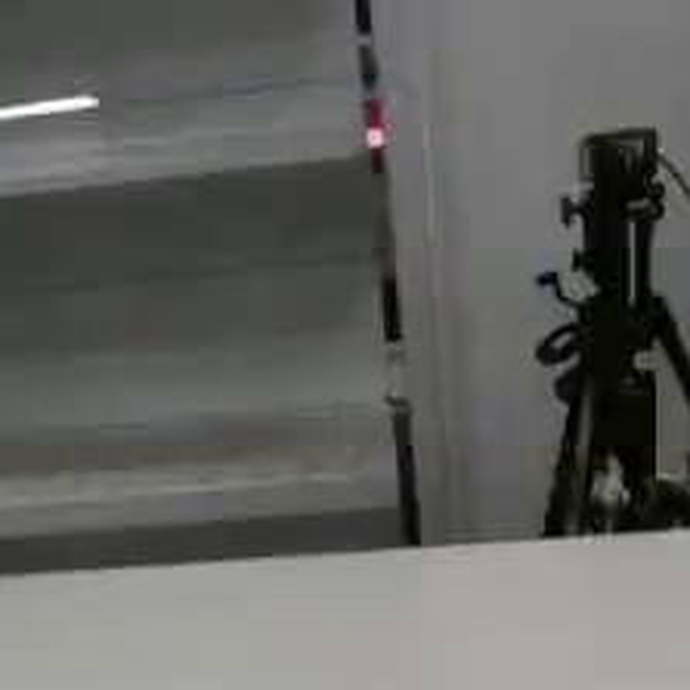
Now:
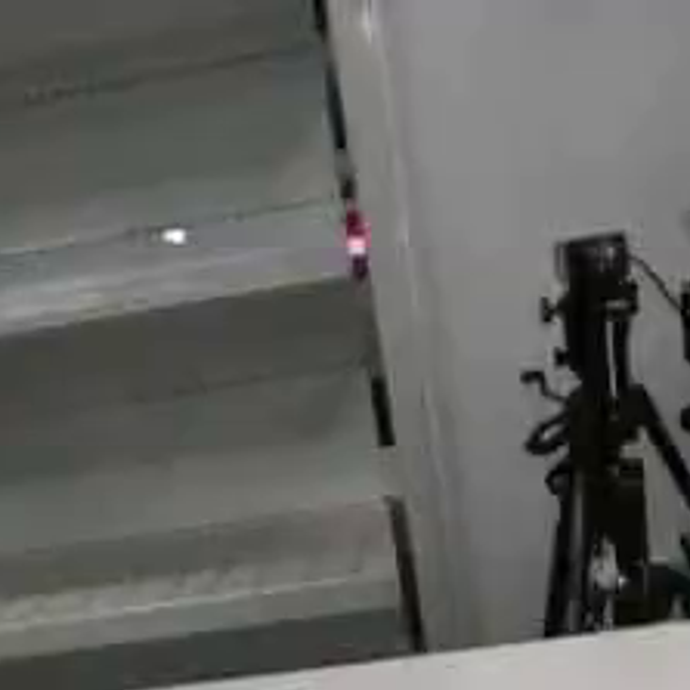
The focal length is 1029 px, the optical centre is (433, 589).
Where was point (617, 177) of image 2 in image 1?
[650, 75]
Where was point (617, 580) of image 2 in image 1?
[620, 495]
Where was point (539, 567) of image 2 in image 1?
[542, 476]
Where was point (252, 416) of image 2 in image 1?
[255, 304]
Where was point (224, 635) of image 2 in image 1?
[216, 529]
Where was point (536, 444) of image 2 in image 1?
[546, 351]
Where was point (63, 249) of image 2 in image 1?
[65, 114]
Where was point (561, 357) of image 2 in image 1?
[579, 259]
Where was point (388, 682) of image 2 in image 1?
[380, 576]
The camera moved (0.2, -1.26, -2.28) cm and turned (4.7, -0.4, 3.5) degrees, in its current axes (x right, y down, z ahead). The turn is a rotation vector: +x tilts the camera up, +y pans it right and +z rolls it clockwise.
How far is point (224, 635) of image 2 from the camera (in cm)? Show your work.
In image 1: (216, 529)
Lens distortion: small
With the camera's turn undone = (216, 529) rotated by (-4.7, 0.4, -3.5) degrees = (223, 627)
Disparity in y = 627 − 635 = -8 px, too small to triangulate
Estimated depth ≈ 151.5 cm
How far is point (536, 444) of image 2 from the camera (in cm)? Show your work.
In image 1: (546, 351)
Lens distortion: small
With the camera's turn undone = (546, 351) rotated by (-4.7, 0.4, -3.5) degrees = (539, 432)
Disparity in y = 432 − 444 = -12 px
Pixels from centre = 432 − 589 = -157 px
Depth = (focal length × move down − pixels from centre × move ahead) ÷ disparity = (1029 × (-1.26) − (-157) × (-2.28)) ÷ (-12) = (-1296.54 − 357.96) ÷ (-12) = -1654.5 ÷ (-12) = 137.9 cm
